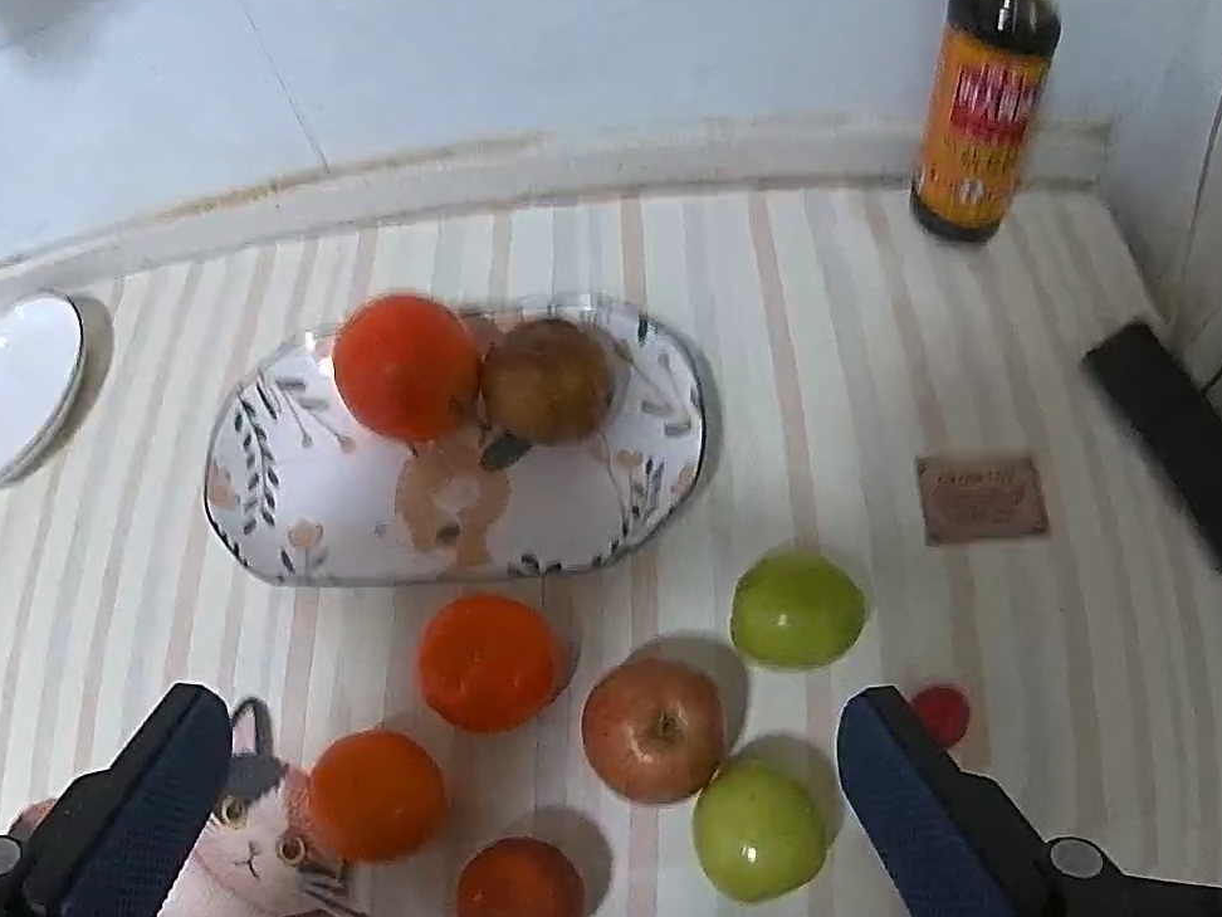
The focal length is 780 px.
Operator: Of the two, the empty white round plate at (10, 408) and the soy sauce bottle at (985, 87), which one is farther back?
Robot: It's the empty white round plate.
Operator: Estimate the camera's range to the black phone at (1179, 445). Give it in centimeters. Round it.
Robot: Close to 34 cm.
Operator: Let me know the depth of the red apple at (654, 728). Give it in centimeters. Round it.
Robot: Estimated at 29 cm.
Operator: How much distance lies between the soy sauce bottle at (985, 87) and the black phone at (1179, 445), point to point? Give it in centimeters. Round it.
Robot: Close to 23 cm.
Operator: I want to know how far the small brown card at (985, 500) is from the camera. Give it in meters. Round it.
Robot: 0.36 m, roughly.
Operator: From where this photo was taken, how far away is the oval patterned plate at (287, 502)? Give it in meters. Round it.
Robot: 0.43 m.
